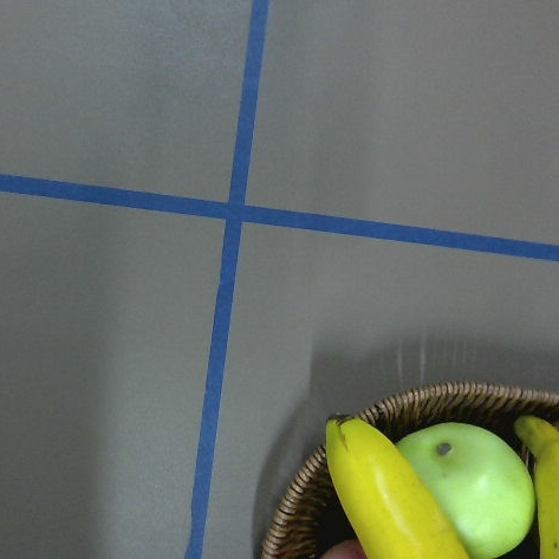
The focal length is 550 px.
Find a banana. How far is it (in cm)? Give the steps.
Position in the image: (382, 487)
Edge pixels: (347, 517), (419, 478)
Size in pixels = sqrt((419 - 347)^2 + (517 - 478)^2) = 82 px
Real size ≈ 3.9 cm
Depth = focal length * real size / size in pixels = 550 * 3.9 / 82 = 26.2 cm
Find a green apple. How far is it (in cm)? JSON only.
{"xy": [460, 476], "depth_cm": 27.6}
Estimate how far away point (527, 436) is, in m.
0.301
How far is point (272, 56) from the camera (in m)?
0.330
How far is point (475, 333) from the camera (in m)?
0.342
